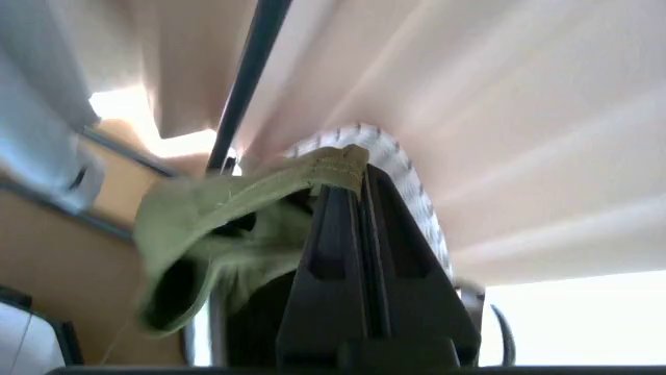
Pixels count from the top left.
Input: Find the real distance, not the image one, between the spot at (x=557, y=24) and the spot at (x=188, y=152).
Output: Just about 705 millimeters.
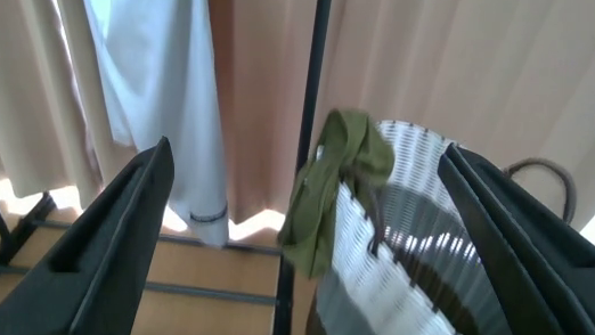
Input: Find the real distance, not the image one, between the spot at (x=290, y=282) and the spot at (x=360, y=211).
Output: Just about 490 millimeters.
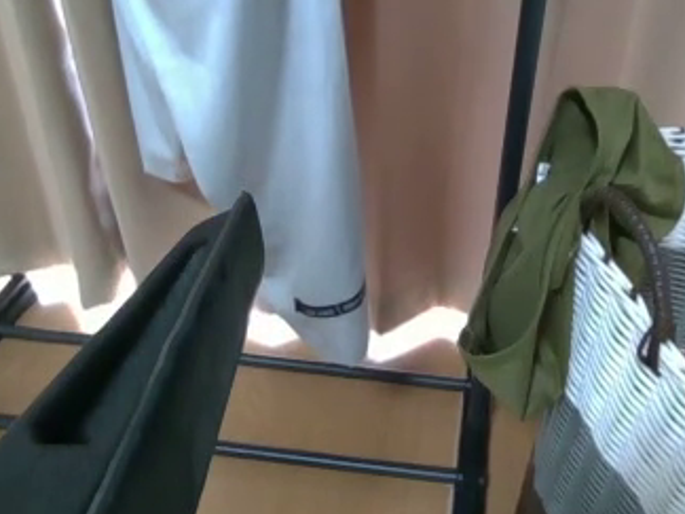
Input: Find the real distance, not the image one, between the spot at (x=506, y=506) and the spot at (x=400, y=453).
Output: Just about 151 millimeters.
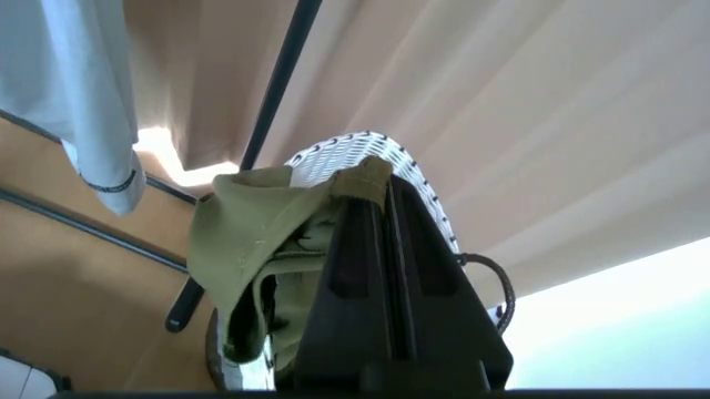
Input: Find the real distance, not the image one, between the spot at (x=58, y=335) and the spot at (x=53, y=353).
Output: Just about 29 millimeters.
